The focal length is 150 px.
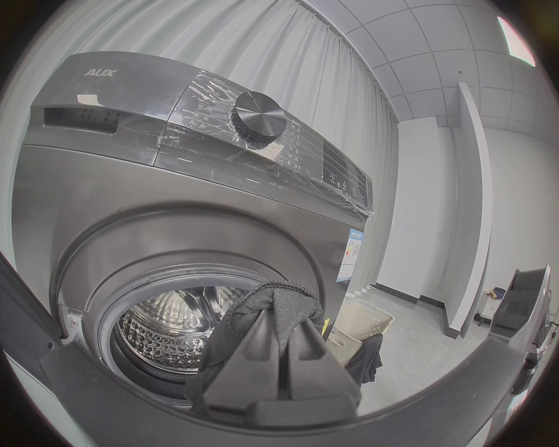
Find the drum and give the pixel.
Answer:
(169,326)

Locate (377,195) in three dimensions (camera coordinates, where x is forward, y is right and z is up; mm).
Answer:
(1531, 1133, 324)

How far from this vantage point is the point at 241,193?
15.2cm

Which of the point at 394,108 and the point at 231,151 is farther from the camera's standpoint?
the point at 394,108

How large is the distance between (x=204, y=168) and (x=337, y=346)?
69.2 cm

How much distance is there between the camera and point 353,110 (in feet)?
3.66

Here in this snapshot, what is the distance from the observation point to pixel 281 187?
176mm

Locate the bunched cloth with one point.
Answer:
[279,302]

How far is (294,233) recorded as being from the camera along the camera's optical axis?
200mm

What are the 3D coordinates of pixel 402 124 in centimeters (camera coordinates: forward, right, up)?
(191.4, 220.8, 176.0)

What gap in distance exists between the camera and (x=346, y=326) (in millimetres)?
754

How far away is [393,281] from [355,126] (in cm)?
215.1

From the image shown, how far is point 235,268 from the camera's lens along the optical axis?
172 millimetres

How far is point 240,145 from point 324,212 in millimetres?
151

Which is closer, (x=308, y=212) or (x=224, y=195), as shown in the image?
(x=224, y=195)

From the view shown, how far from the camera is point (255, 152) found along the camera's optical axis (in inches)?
5.68

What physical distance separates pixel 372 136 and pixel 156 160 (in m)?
1.90

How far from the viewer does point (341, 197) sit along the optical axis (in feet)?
0.76

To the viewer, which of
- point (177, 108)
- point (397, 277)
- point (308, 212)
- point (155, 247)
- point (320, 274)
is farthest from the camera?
point (397, 277)
